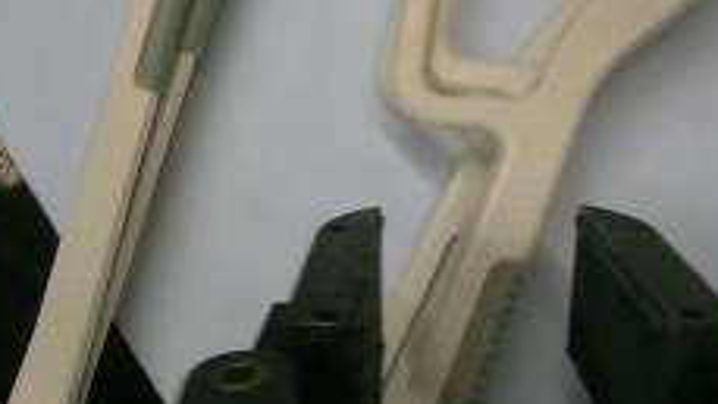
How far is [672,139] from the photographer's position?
12.2 centimetres

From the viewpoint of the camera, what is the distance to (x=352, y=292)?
0.079m

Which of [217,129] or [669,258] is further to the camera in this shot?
[217,129]

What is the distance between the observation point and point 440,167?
0.435 feet

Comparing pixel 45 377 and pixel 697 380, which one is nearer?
pixel 697 380

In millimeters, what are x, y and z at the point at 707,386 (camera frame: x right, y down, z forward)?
(35, 19, 65)

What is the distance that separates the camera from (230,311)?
135 mm

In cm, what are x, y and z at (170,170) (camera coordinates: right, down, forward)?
(-3.9, -0.7, 14.9)

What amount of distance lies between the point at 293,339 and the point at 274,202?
0.229 feet

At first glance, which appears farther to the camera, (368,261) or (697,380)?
(368,261)

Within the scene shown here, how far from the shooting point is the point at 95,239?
5.72 inches

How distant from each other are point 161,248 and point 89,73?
0.048m

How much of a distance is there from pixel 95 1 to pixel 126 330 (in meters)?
0.081

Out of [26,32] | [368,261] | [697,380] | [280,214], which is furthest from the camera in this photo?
[26,32]

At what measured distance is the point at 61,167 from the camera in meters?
0.156

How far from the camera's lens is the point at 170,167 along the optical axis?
0.491ft

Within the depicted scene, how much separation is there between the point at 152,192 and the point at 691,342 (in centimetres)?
11.4

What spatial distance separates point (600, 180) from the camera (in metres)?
0.123

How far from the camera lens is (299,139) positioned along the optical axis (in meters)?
0.143

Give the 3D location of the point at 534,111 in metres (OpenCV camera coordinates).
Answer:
(0.033, -0.017, 0.124)

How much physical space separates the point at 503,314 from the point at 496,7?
0.216 ft

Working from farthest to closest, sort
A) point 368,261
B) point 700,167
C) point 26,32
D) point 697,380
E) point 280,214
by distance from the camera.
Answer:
point 26,32 > point 280,214 > point 700,167 > point 368,261 > point 697,380
